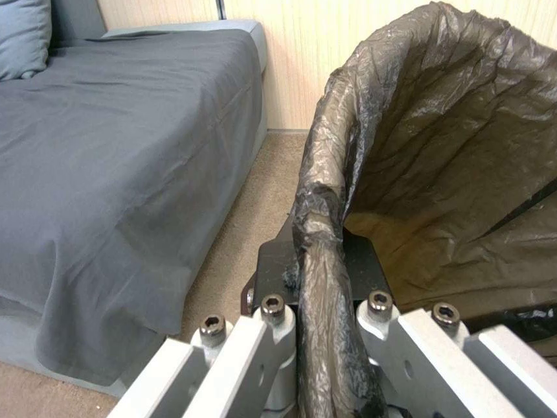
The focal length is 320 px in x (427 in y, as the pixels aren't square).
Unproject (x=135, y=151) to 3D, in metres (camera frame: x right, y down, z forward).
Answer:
(-0.207, -0.062, 0.464)

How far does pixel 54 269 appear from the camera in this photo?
1.223 ft

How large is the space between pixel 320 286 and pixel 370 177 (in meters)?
0.11

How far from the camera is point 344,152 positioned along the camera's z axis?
0.410ft

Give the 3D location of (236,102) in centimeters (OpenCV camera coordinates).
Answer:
(-9.1, -17.7, 70.7)

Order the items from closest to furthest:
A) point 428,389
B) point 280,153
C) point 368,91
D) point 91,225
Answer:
point 428,389
point 368,91
point 91,225
point 280,153

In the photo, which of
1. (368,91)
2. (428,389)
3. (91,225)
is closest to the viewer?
(428,389)

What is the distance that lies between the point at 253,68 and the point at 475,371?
0.78 meters

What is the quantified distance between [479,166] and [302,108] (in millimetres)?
847

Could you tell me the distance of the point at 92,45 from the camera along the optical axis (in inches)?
35.73

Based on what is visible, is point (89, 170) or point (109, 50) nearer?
point (89, 170)

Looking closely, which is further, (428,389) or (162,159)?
(162,159)

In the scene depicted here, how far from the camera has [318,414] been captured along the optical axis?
8.6 centimetres

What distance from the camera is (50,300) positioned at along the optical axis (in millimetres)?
365

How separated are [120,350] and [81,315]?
0.08 meters

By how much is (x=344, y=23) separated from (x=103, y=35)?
2.383 ft

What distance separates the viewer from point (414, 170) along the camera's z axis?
19.4 cm

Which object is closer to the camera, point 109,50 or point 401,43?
point 401,43

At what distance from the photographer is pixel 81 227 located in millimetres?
375

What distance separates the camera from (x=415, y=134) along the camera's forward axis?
180 millimetres

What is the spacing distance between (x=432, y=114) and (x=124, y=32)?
1.03 m

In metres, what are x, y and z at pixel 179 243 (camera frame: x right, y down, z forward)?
(-0.158, 0.042, 0.515)

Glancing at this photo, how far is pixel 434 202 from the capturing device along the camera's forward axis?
203 mm
